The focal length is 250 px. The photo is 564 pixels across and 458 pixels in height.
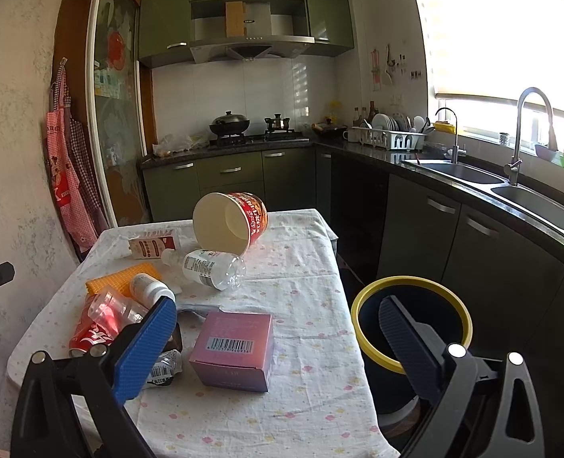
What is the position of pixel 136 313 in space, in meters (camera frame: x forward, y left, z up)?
(0.267, 0.190, -0.110)

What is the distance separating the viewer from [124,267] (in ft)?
1.507

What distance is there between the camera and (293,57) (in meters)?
1.834

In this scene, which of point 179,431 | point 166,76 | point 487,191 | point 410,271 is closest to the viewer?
point 179,431

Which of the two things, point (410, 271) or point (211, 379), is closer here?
point (211, 379)

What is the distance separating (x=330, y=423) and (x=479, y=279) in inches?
25.26

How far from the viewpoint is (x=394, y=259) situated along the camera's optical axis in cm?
99.3

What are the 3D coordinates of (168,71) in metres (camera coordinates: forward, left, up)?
(1.651, 0.982, 1.378)

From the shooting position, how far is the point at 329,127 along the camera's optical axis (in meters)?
1.786

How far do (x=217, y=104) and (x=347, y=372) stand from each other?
2131 millimetres

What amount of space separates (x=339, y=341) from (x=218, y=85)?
213.9cm

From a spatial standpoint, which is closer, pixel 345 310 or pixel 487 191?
pixel 345 310

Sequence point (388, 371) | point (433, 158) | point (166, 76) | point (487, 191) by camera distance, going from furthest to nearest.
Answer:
point (166, 76) → point (433, 158) → point (487, 191) → point (388, 371)

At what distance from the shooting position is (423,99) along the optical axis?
1184 mm

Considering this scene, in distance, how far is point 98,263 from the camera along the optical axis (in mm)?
472

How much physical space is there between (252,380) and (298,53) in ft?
7.380

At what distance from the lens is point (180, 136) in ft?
5.707

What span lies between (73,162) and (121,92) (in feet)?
2.017

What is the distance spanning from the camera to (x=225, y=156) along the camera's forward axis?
160.3cm

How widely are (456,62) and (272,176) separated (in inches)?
58.17

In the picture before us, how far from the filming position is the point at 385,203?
1007 mm

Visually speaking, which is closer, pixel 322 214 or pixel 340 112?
pixel 322 214

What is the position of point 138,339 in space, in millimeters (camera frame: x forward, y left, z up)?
(71, 51, -39)
